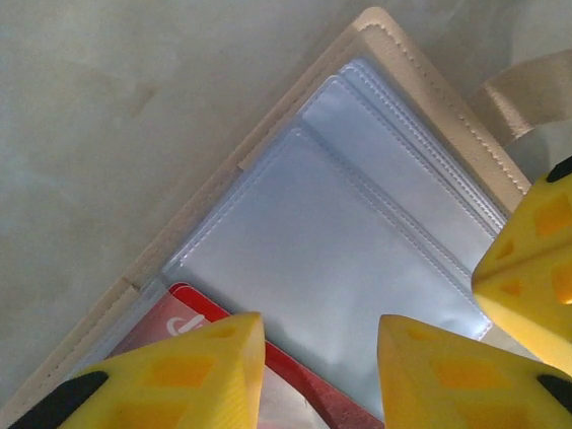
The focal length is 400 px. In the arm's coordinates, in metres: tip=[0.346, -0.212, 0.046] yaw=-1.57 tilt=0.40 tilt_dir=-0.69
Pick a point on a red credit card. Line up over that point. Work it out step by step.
Red credit card: pixel (339, 411)
Going straight down, the gripper lands at: (299, 293)
Error right in the picture: about 0.012 m
Error up in the picture: about -0.038 m
Picture right, in the arm's axes = (cos(yaw), sin(yaw)) = (cos(-1.57), sin(-1.57)) = (0.001, -1.000)
Picture up, in the arm's axes = (-sin(yaw), cos(yaw)) = (1.000, 0.001)
Move = error right * picture right + error up * picture up = 0.012 * (0.001, -1.000) + (-0.038) * (1.000, 0.001) = (-0.038, -0.012) m
New position = tip + move = (0.346, -0.212) + (-0.038, -0.012) = (0.308, -0.224) m
Length of the move = sqrt((-0.038)^2 + (-0.012)^2) = 0.040 m
Lined up to begin with (within 0.02 m)? 0.040 >= 0.02, so no
